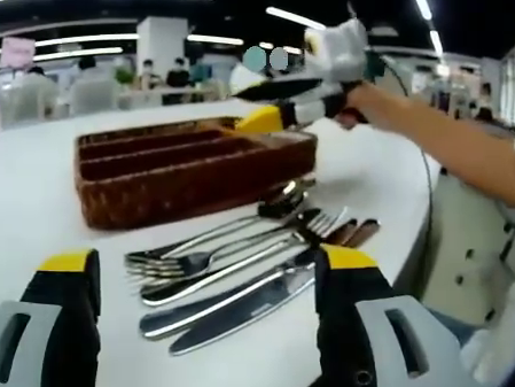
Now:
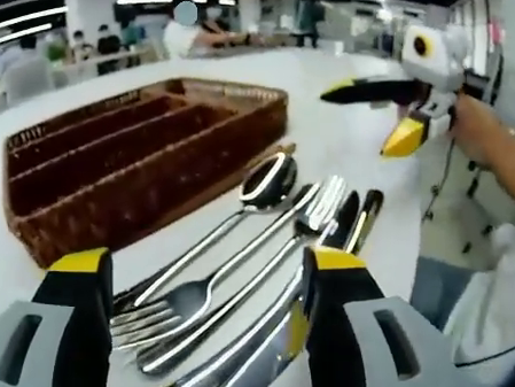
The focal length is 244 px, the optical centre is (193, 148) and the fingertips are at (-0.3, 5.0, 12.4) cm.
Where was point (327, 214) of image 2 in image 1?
[326, 230]
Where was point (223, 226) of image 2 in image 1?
[237, 223]
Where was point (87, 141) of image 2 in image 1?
[146, 149]
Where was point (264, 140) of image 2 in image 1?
[290, 172]
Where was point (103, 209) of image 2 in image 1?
[149, 195]
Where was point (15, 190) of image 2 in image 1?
[84, 167]
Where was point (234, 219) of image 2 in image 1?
[248, 221]
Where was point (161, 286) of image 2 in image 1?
[178, 252]
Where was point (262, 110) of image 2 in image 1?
[290, 147]
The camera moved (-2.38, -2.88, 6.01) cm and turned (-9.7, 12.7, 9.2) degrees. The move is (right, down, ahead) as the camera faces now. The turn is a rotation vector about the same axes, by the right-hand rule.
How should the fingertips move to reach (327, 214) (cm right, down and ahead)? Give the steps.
In image 1: (326, 230)
Lens distortion: noticeable, but triangulation still works here
With the camera's turn undone = (326, 230) rotated by (9.7, -12.7, -9.2) degrees = (266, 166)
Parallax in x = 266 − 327 = -61 px
Pixels from centre = 266 − 193 = 73 px
Depth = (focal length × move right − pixels from centre × move ahead) ÷ parallax = (244 × (-2.38) − 73 × 6.01) ÷ (-61) = (-580.72 − 438.73) ÷ (-61) = -1019.45 ÷ (-61) = 16.7 cm
Right of the camera ≈ 10.6 cm
Down from the camera ≈ 5.2 cm
From the fingertips = (right, down, depth) − fingertips = (10.6, 5.2, 16.7) − (-0.3, 5.0, 12.4) = (10.9, 0.2, 4.3) cm
Between the fingers? no
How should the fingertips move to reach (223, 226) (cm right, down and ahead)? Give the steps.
In image 1: (237, 223)
Lens distortion: small
With the camera's turn undone = (237, 223) rotated by (9.7, -12.7, -9.2) degrees = (190, 175)
Parallax in y = 175 − 226 = -51 px
Pixels from centre = 175 − 148 = 27 px
Depth = (focal length × move down − pixels from centre × move ahead) ÷ parallax = (244 × (-2.88) − 27 × 6.01) ÷ (-51) = (-702.72 − 162.27) ÷ (-51) = -864.99 ÷ (-51) = 17.0 cm
Right of the camera ≈ 2.2 cm
Down from the camera ≈ 5.6 cm
From the fingertips = (right, down, depth) − fingertips = (2.2, 5.6, 17.0) − (-0.3, 5.0, 12.4) = (2.5, 0.6, 4.6) cm
Between the fingers? no
